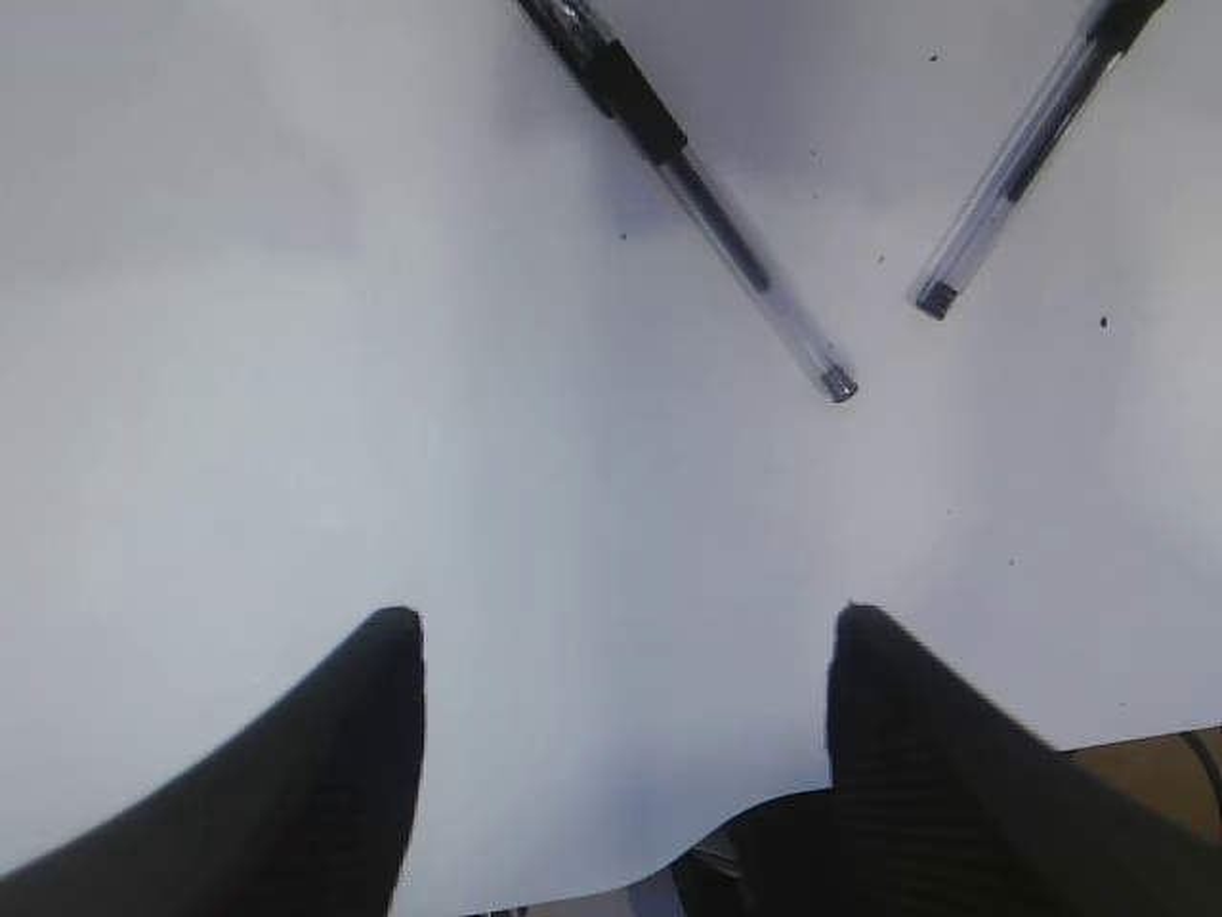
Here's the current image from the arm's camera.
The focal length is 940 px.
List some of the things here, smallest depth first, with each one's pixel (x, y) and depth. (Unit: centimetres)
black pen: [590, 50]; 22.8 cm
black pen: [1110, 29]; 25.0 cm

